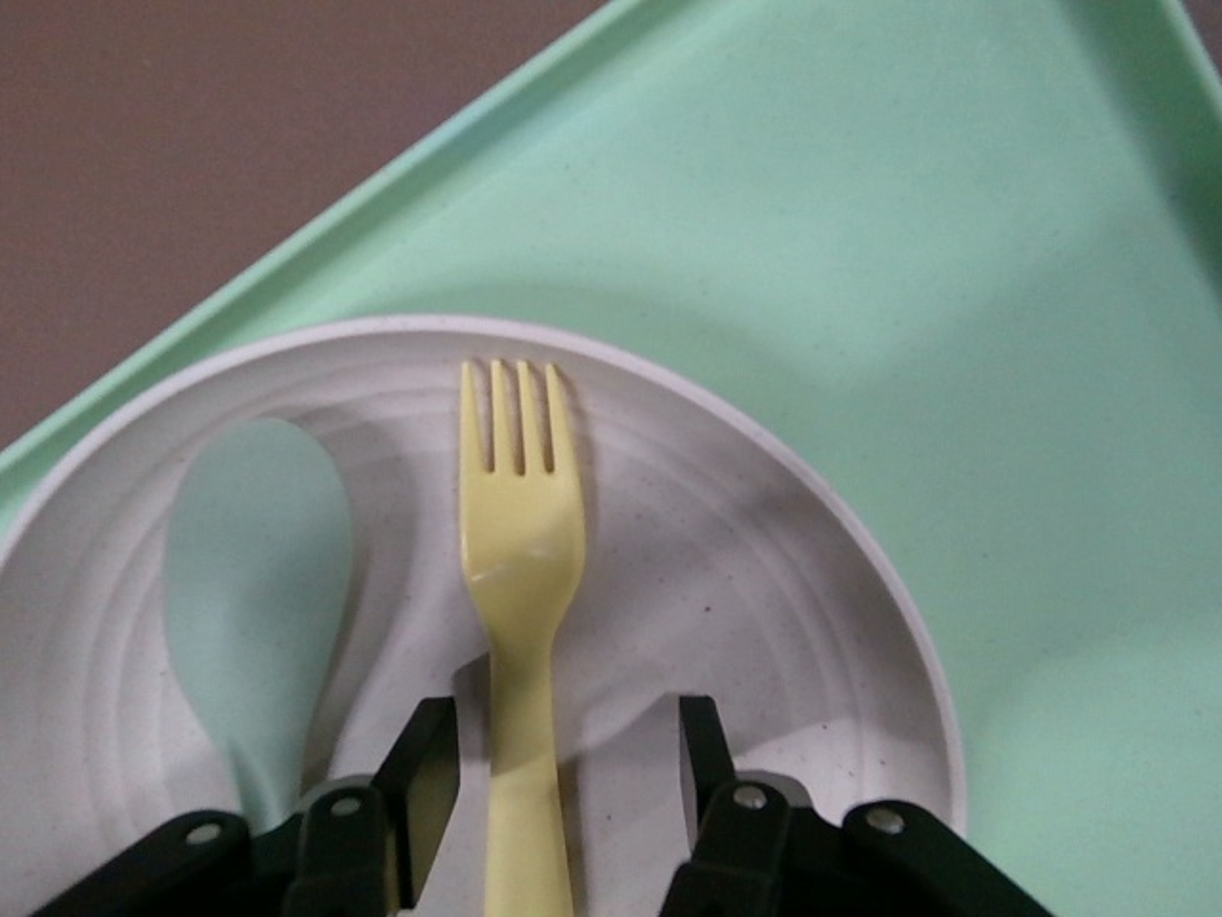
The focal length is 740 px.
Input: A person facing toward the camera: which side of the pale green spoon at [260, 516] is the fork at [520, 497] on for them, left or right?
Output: left
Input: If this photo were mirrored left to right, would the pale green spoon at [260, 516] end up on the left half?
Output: no
